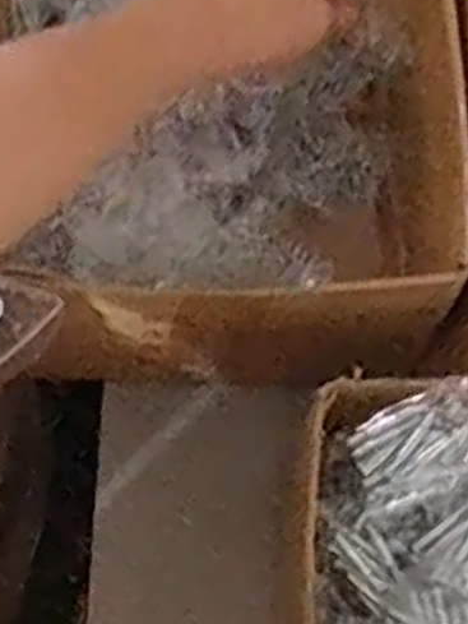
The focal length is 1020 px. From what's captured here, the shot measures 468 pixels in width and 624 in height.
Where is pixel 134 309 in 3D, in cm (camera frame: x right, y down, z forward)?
(-4.9, -0.1, 50.6)

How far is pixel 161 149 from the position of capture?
23.89 inches

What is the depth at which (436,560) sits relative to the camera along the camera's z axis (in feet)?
1.533

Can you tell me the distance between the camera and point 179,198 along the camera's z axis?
1.986 ft

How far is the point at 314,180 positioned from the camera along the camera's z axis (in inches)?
26.08

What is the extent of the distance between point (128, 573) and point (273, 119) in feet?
0.975

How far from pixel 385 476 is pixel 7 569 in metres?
0.452

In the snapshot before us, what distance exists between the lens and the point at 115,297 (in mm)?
503

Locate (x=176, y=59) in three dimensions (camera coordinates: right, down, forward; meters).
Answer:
(-0.028, -0.114, 0.496)

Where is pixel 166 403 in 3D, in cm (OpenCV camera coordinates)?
(-3.9, 5.4, 59.9)

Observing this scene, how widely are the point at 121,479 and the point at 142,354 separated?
8.0cm

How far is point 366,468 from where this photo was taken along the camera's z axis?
0.474 m

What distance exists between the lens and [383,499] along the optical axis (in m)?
0.467

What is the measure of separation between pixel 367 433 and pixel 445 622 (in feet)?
0.300

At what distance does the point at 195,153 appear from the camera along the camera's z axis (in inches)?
24.17

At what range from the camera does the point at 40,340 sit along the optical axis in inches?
18.60
